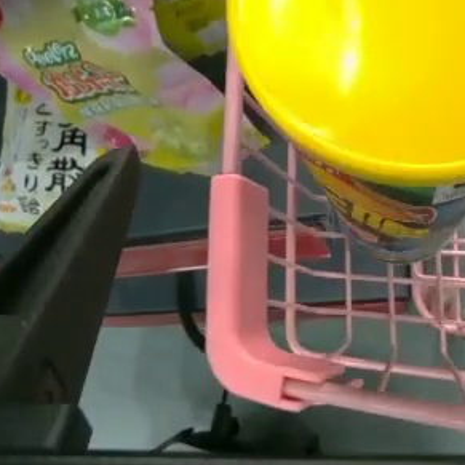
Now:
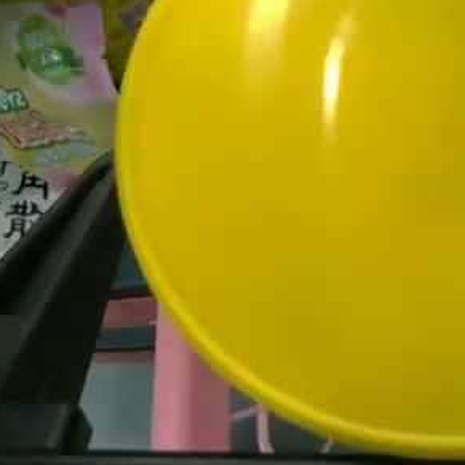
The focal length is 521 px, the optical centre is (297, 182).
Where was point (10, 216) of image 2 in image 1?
[51, 171]
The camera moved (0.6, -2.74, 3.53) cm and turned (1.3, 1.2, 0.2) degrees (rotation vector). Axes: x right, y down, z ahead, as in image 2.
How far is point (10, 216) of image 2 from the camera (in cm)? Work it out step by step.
Same point in image 1: (51, 171)
Lens distortion: small
Without the rotation = (51, 171) rotated by (-1.3, -1.2, -0.2) degrees = (38, 184)
Parallax in y = 184 - 216 = -32 px
Pixels from centre = 184 - 182 = 2 px
Depth = (focal length * move down - pixels from centre * move ahead) / parallax = (521 * (-2.74) - 2 * 3.53) / (-32) = (-1427.54 - 7.06) / (-32) = -1434.6 / (-32) = 44.8 cm
